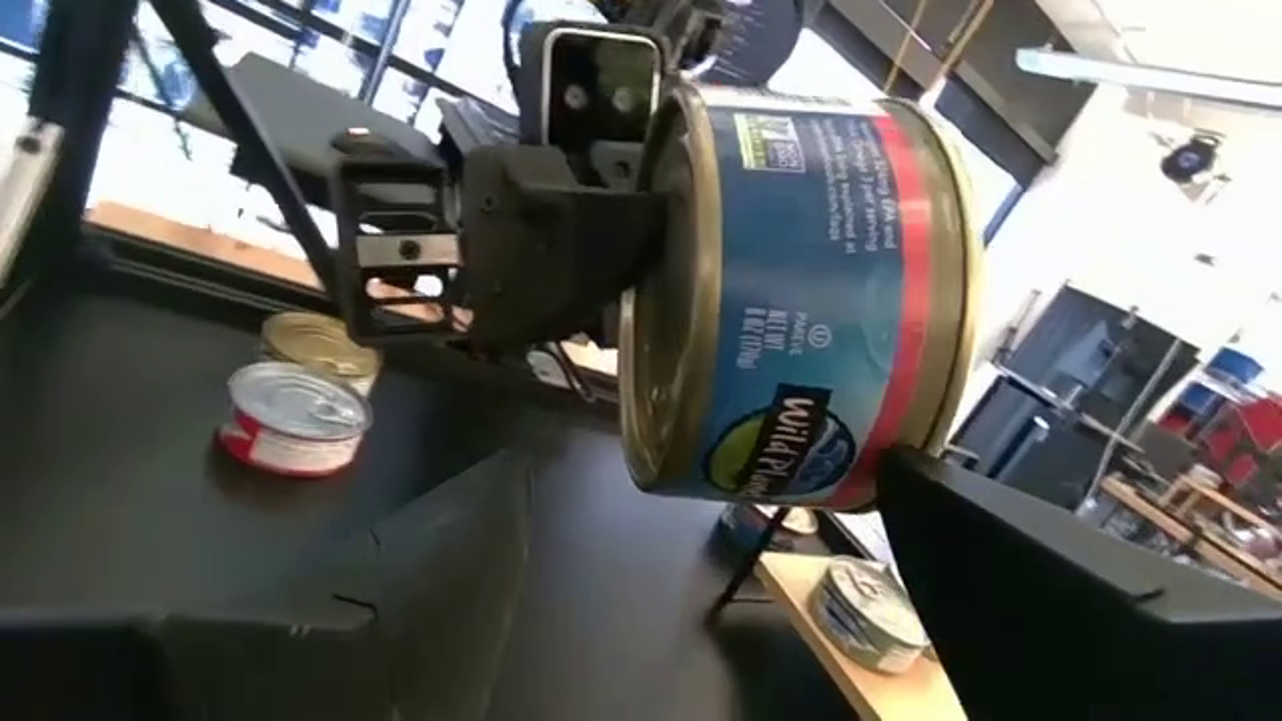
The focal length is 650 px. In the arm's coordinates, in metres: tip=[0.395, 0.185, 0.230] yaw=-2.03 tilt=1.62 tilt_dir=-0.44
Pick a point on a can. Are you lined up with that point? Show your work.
Can: pixel (798, 313)
Where the gripper would land, going straight down: (715, 474)
Error right in the picture ≈ -0.002 m
Error up in the picture ≈ -0.002 m
Picture right, in the arm's axes = (cos(yaw), sin(yaw)) = (cos(-2.03), sin(-2.03)) = (-0.443, -0.896)
Picture up, in the arm's axes = (-sin(yaw), cos(yaw)) = (0.896, -0.443)
Move = error right · picture right + error up · picture up = -0.002 · (-0.443, -0.896) + (-0.002) · (0.896, -0.443) = (-0.001, 0.003) m
Goal = tip + move = (0.395, 0.185) + (-0.001, 0.003) = (0.394, 0.188) m
Length of the move = √((-0.001)² + 0.003²) = 0.003 m
Lined up (within 0.02 m)? 0.003 < 0.02, so yes
